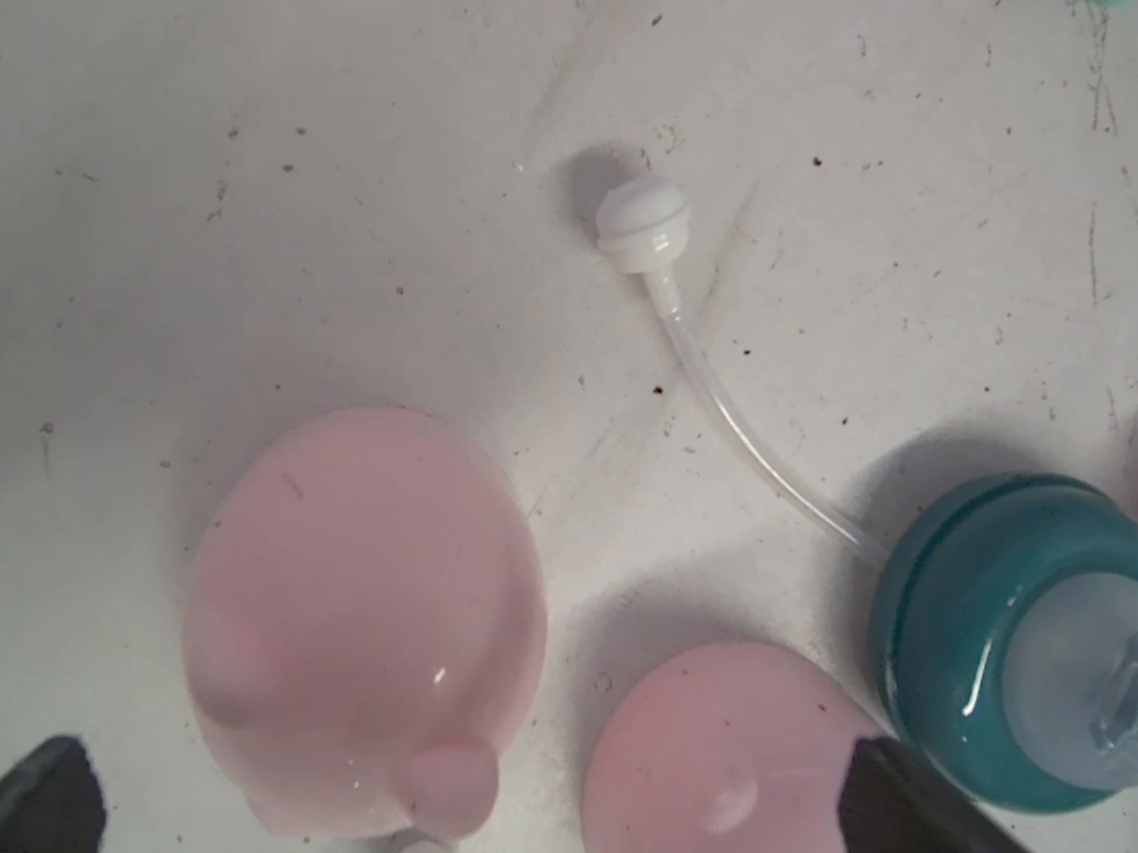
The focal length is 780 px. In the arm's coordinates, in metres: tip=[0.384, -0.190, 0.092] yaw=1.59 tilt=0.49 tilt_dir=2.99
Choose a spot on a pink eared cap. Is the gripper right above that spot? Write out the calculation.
Pink eared cap: pixel (355, 620)
Going straight down, the gripper lands at: (470, 682)
Error right in the picture ~ -0.018 m
Error up in the picture ~ 0.011 m
Picture right, in the arm's axes = (cos(yaw), sin(yaw)) = (cos(1.59), sin(1.59)) = (-0.019, 1.000)
Picture up, in the arm's axes = (-sin(yaw), cos(yaw)) = (-1.000, -0.019)
Move = error right * picture right + error up * picture up = -0.018 * (-0.019, 1.000) + 0.011 * (-1.000, -0.019) = (-0.011, -0.018) m
Target = tip + move = (0.384, -0.190) + (-0.011, -0.018) = (0.373, -0.208) m
Distance to move = sqrt((-0.011)**2 + (-0.018)**2) = 0.021 m
Lined up (within 0.02 m)? 0.021 >= 0.02, so no
